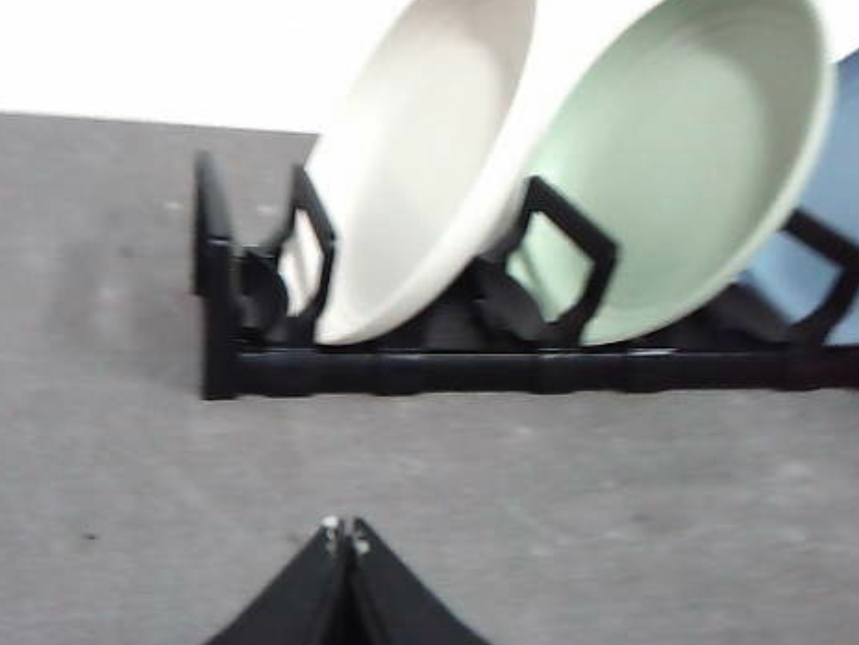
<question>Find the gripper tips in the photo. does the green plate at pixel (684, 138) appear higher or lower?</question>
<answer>higher</answer>
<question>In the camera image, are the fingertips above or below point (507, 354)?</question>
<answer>below</answer>
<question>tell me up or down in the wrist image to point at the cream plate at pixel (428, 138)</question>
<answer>up</answer>
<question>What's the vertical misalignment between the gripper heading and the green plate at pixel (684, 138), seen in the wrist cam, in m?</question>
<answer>0.035 m up</answer>
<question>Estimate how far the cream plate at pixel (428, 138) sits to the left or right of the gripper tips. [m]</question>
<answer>0.042 m to the right</answer>
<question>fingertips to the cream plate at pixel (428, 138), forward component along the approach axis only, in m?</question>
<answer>0.319 m</answer>
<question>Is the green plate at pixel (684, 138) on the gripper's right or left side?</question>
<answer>right</answer>
